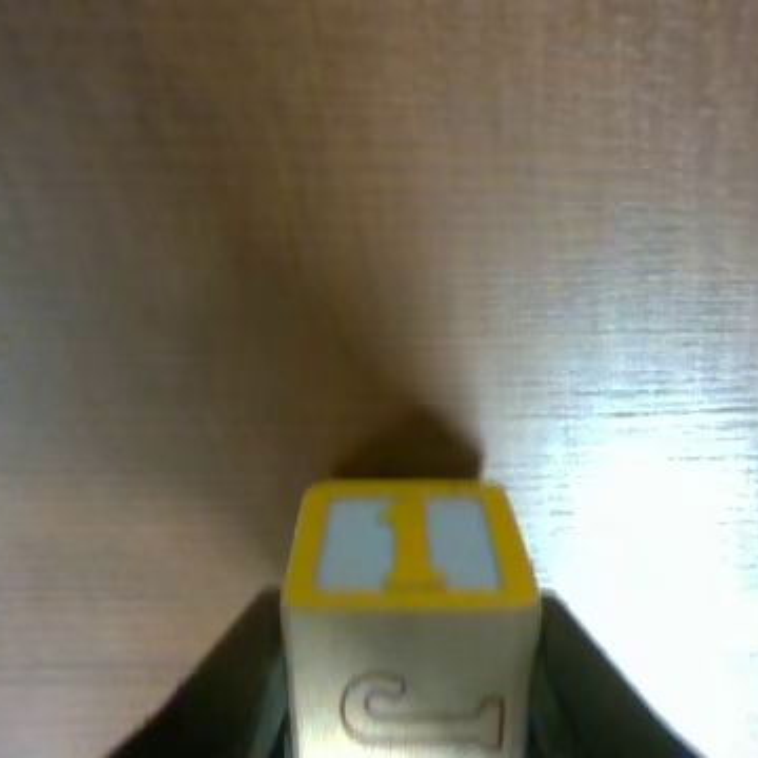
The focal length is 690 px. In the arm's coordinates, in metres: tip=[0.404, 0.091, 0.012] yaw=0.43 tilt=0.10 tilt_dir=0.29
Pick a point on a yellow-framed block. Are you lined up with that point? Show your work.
Yellow-framed block: pixel (413, 609)
Spot straight below the gripper: (405, 627)
Offset right in the picture ≈ 0.000 m
Offset up in the picture ≈ 0.017 m
Picture right, in the arm's axes = (cos(yaw), sin(yaw)) = (cos(0.43), sin(0.43)) = (0.909, 0.417)
Picture up, in the arm's axes = (-sin(yaw), cos(yaw)) = (-0.417, 0.909)
Move = offset right × picture right + offset up × picture up = 0.000 × (0.909, 0.417) + 0.017 × (-0.417, 0.909) = (-0.007, 0.015) m
New position = tip + move = (0.404, 0.091) + (-0.007, 0.015) = (0.397, 0.106) m
Distance to move = √((-0.007)² + 0.015²) = 0.017 m
Lined up (within 0.02 m)? 0.017 < 0.02, so yes
